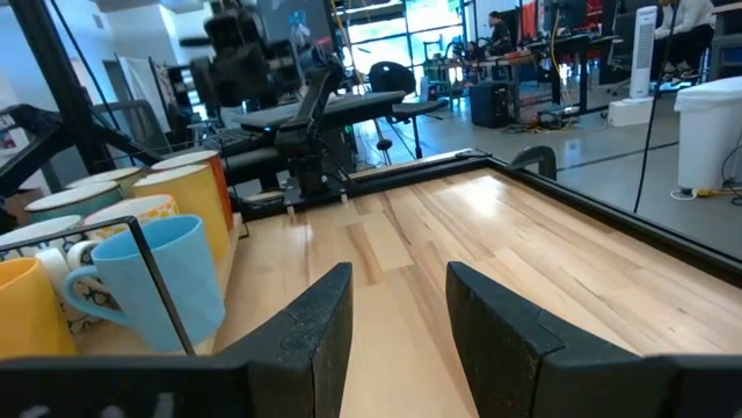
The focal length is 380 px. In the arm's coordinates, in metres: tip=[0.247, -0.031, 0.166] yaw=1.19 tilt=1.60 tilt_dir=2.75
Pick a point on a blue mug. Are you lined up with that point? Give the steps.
Blue mug: at (152, 292)
Going straight down, the gripper lands: below the image
Offset right in the image ~ -0.191 m
Offset up in the image ~ 0.151 m
Image right, in the arm's axes = (cos(yaw), sin(yaw)) = (cos(1.19), sin(1.19)) = (0.372, 0.928)
Image up, in the arm's axes = (-sin(yaw), cos(yaw)) = (-0.928, 0.372)
Move = offset right * image right + offset up * image up = -0.191 * (0.372, 0.928) + 0.151 * (-0.928, 0.372) = (-0.211, -0.121) m
Target = tip + move = (0.247, -0.031) + (-0.211, -0.121) = (0.036, -0.152) m
Distance to move = sqrt((-0.211)**2 + (-0.121)**2) = 0.243 m
Lined up (within 0.02 m)? 0.243 >= 0.02, so no
